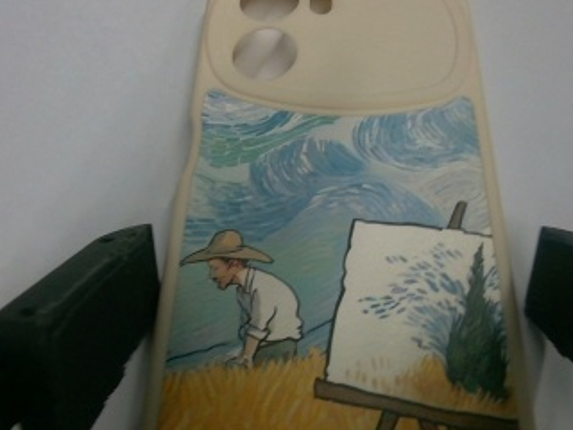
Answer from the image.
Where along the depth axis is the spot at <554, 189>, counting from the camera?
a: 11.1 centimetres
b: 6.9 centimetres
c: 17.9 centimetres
a
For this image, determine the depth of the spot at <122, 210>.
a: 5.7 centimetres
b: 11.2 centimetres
b
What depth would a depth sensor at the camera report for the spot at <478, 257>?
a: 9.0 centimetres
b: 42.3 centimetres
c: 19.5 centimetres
a
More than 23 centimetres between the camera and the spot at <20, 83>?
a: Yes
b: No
b
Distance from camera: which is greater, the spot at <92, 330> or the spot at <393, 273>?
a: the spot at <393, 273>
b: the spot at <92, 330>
a
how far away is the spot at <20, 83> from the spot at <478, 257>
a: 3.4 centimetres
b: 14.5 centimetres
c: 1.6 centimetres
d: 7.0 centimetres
b
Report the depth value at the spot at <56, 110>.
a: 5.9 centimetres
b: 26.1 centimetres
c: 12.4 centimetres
c
